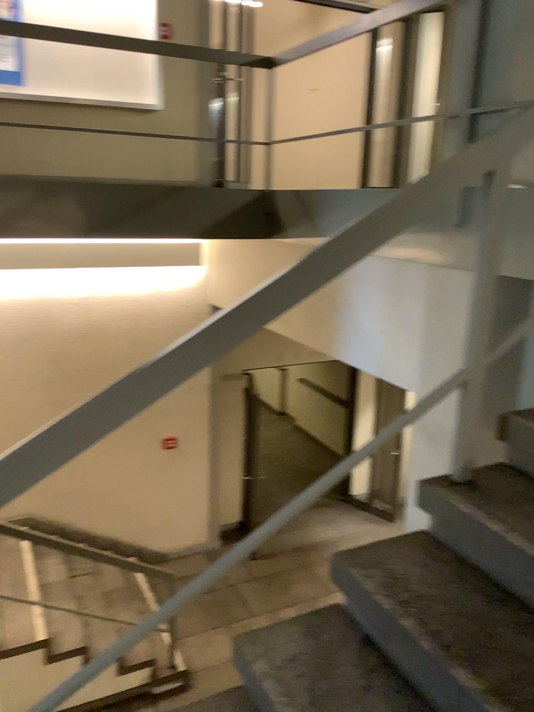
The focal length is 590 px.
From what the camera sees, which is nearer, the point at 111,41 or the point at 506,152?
the point at 506,152

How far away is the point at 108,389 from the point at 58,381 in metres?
0.10

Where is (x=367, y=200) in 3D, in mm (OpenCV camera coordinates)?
(552, -807, 3223)

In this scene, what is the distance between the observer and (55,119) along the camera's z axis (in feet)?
12.0

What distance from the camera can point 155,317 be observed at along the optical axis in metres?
1.33

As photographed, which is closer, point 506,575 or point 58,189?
point 506,575

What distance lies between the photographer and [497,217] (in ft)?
8.33

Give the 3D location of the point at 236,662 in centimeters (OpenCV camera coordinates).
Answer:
(-7, 76, 142)

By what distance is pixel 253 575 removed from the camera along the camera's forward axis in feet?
5.58

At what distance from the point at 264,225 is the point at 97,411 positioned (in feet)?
10.7

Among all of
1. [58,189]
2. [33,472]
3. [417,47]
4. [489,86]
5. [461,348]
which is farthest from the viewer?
[58,189]

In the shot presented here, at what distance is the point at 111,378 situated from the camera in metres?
1.20

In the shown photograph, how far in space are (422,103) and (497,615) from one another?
2236 mm

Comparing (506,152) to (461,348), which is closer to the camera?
(506,152)

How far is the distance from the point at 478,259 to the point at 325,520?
57.4 inches

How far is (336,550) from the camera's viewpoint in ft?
5.42

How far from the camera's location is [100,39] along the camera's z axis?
144 inches

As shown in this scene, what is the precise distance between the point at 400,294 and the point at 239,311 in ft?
7.66

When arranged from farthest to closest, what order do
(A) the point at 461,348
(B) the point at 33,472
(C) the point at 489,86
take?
(A) the point at 461,348
(C) the point at 489,86
(B) the point at 33,472

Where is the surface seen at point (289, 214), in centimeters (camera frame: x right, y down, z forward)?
(16, -91, 403)

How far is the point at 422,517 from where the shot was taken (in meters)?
1.76

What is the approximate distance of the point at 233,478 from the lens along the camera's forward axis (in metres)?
1.13

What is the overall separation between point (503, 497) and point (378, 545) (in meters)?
0.37
